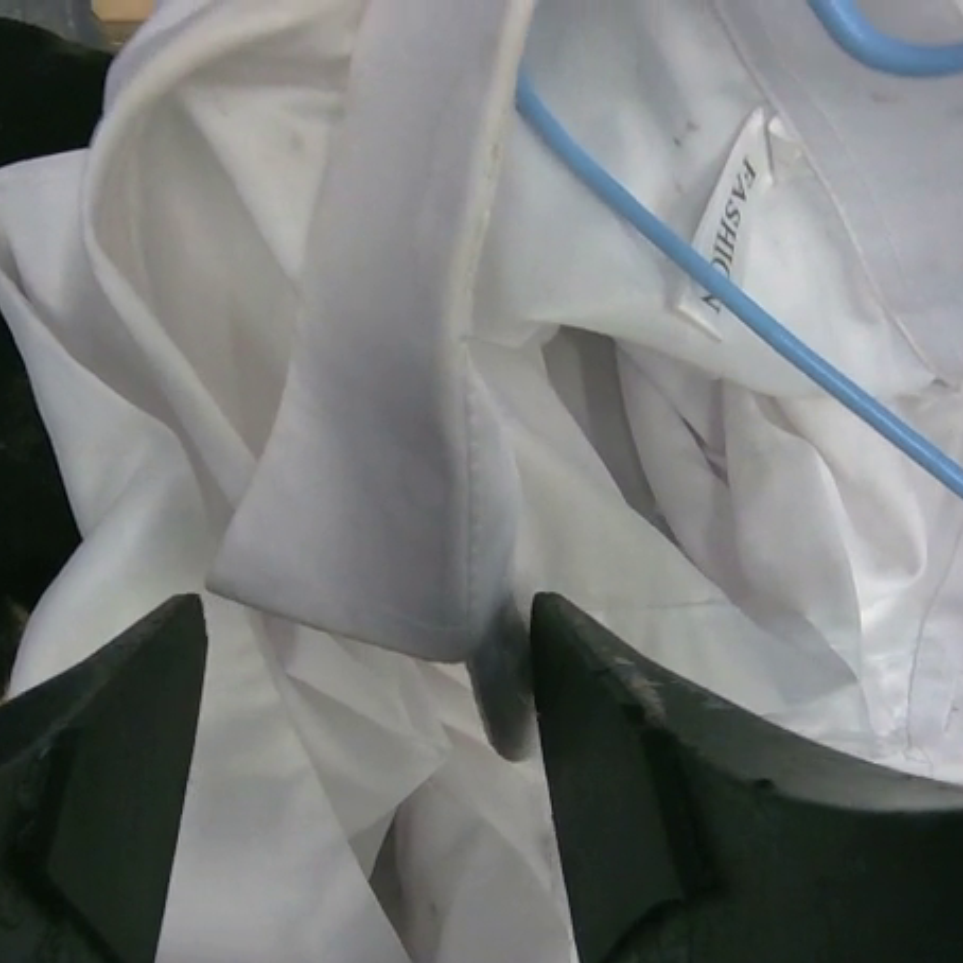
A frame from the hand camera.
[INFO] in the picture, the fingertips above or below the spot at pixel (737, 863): Above.
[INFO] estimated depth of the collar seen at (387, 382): 5 inches.
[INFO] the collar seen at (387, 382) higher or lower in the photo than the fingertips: Higher.
